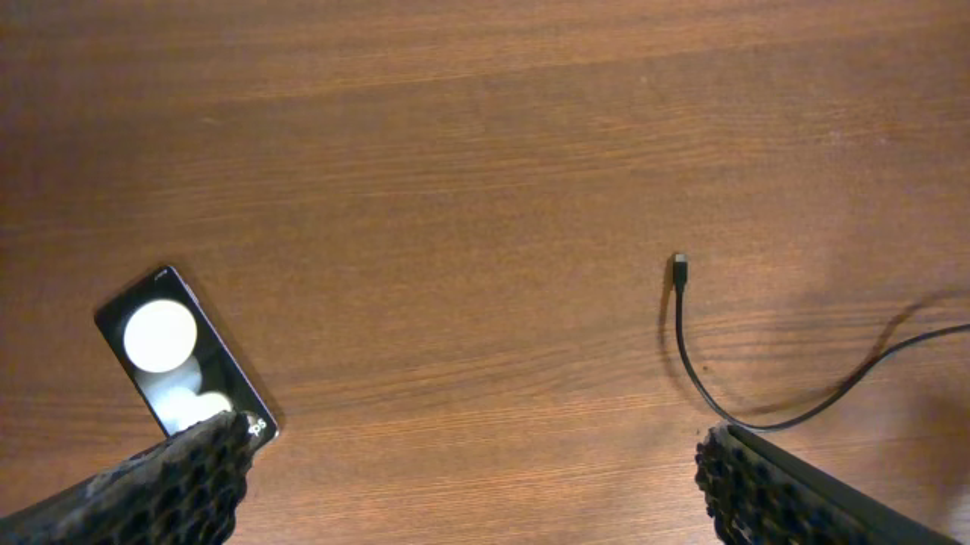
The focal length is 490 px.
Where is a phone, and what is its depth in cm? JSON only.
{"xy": [170, 348], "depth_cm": 38.1}
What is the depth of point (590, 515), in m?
0.362
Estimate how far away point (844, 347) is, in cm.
38.4
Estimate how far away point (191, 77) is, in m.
0.429
